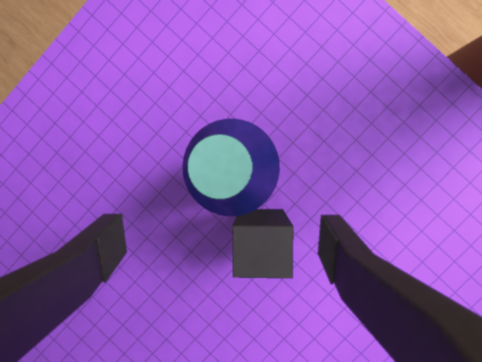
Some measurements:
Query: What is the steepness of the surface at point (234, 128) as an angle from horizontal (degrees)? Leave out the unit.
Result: 62
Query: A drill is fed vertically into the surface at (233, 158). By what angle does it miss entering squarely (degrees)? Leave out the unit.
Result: 0
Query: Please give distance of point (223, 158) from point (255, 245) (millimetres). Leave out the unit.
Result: 104
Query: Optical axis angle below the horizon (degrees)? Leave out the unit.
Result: 86
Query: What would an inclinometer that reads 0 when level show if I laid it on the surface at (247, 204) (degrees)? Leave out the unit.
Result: 62
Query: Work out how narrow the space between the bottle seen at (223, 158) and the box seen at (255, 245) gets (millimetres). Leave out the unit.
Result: 11
